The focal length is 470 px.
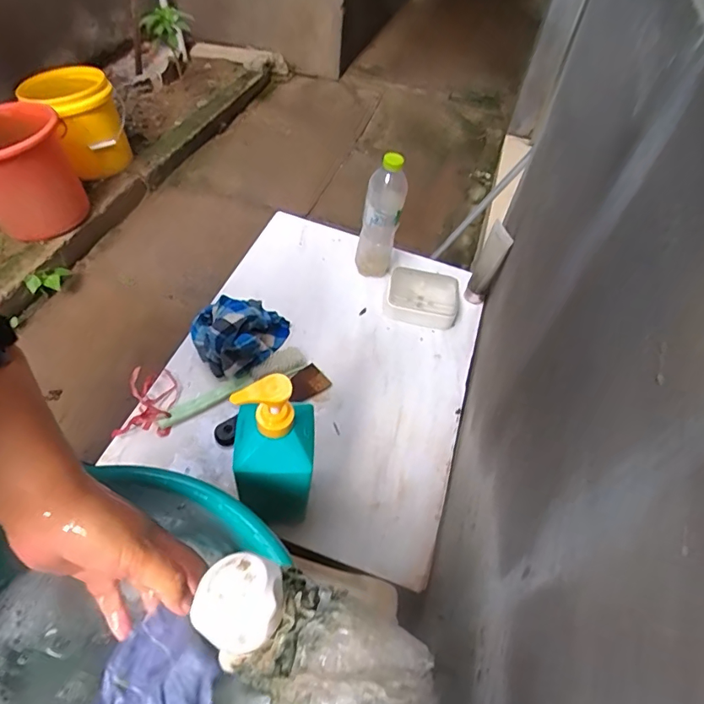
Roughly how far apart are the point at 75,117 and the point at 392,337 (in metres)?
1.255

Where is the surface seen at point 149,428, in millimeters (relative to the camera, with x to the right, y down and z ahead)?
(-278, 105, 647)

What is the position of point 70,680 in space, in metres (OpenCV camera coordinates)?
(-0.246, 0.287, 0.410)

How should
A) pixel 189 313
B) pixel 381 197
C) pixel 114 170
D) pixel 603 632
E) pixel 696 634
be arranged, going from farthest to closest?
1. pixel 114 170
2. pixel 189 313
3. pixel 381 197
4. pixel 603 632
5. pixel 696 634

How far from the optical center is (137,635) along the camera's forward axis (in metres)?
0.365

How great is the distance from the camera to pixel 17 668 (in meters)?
0.404

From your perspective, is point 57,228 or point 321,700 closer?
point 321,700

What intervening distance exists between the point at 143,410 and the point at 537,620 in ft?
1.826

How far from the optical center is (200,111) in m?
1.825

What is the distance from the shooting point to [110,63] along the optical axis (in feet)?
6.940

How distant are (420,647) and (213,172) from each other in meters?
1.732

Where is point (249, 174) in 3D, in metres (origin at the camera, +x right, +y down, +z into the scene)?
(-0.376, -0.651, 1.722)

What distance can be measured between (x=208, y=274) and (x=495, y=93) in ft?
6.060

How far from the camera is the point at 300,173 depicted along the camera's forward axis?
72.17 inches

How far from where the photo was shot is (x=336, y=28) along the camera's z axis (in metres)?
2.027

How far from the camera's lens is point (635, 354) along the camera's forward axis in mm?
219

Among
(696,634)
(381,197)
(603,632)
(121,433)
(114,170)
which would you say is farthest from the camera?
(114,170)

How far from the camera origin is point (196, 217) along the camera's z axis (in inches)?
62.11

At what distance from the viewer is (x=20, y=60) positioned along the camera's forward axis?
5.020 feet

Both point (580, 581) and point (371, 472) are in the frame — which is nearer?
point (580, 581)

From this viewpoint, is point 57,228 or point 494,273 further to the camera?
point 57,228

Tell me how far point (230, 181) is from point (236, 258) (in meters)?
0.418

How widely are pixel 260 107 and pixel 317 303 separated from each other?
1515 millimetres
